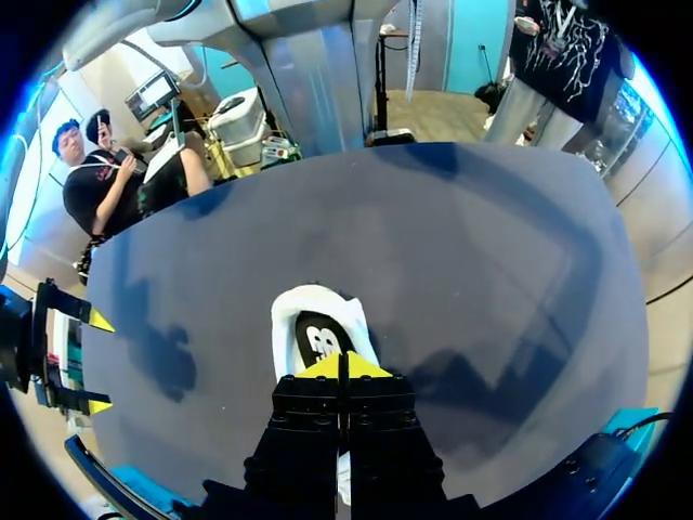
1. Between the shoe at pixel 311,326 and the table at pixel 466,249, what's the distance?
Roughly 22.8cm.
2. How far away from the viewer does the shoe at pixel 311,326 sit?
The depth is 21.1cm.
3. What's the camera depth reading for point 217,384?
25.9cm.
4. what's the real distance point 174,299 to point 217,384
Approximately 16.9cm.
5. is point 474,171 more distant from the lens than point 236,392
Yes
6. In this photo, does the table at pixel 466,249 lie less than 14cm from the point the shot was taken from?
No
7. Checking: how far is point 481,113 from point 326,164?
211.2cm
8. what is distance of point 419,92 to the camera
It's about 165.6cm away.
